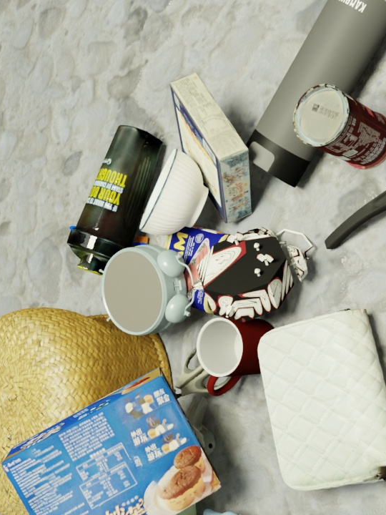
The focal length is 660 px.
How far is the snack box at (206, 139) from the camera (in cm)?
86.0
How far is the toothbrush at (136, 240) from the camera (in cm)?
104.8
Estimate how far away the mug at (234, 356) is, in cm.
84.0
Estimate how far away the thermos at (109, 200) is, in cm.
97.6
